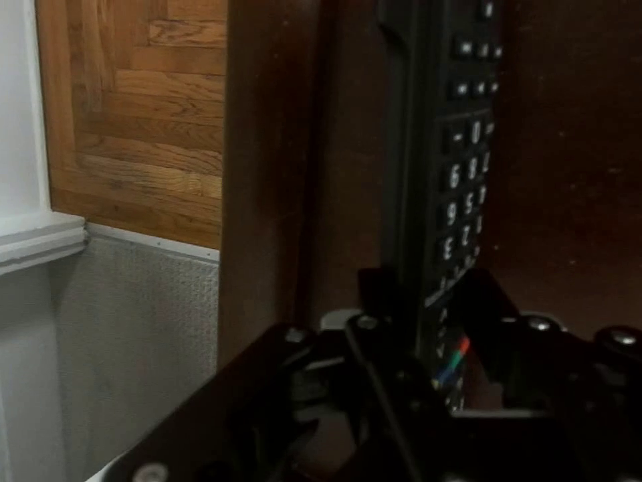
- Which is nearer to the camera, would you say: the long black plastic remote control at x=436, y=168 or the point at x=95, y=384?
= long black plastic remote control at x=436, y=168
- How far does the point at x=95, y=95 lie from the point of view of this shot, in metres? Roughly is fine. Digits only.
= 1.2
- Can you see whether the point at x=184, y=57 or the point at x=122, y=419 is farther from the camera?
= point at x=122, y=419
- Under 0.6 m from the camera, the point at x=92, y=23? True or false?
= False.
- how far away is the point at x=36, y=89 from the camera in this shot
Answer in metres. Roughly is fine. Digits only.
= 1.3
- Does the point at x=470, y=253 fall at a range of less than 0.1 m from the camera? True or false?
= False.
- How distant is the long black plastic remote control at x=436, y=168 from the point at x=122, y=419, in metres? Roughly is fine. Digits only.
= 1.6
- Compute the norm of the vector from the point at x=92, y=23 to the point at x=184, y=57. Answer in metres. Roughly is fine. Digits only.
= 0.3
